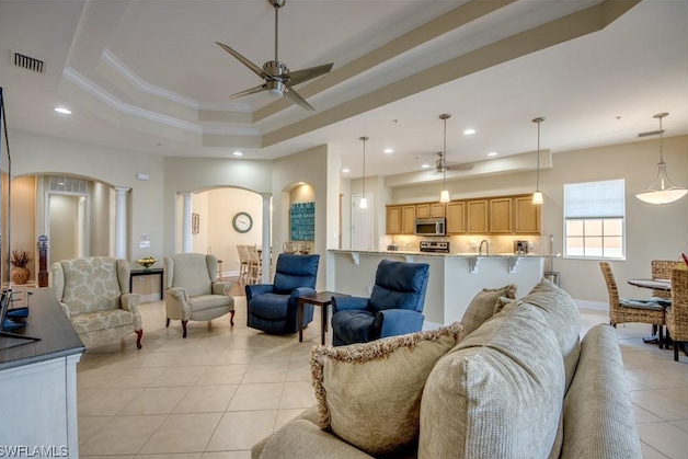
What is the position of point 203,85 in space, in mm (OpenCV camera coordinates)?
(-2062, -2102, 4629)

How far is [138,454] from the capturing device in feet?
6.24

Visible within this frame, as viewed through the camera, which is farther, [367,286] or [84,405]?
[367,286]

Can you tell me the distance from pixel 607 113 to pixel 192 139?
6105 mm

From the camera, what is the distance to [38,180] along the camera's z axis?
22.9 feet

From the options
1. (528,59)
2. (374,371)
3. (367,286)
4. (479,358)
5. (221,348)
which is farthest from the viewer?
(367,286)

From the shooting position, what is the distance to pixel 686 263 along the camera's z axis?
3406 mm

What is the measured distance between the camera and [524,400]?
697 millimetres

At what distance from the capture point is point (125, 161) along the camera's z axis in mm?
5783

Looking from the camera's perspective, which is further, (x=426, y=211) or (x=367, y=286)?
(x=426, y=211)

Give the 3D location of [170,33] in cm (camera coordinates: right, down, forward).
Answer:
(-186, -210, 338)

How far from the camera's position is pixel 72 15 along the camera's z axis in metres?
2.31

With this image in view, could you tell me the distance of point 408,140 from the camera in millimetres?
5310

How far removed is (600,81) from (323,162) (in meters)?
3.68

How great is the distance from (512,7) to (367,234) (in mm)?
6570

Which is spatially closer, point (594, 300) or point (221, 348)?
point (221, 348)

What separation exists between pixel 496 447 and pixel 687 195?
654 cm

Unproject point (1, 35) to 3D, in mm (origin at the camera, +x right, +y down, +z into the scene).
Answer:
(-2657, -1505, 2449)

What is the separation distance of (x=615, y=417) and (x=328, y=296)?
10.7ft

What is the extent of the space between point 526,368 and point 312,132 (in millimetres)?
4474

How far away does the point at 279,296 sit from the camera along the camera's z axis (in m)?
4.19

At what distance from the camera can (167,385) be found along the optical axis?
2761 mm

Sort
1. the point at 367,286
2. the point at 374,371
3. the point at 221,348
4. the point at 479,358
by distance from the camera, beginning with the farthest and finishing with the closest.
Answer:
the point at 367,286 > the point at 221,348 > the point at 374,371 > the point at 479,358
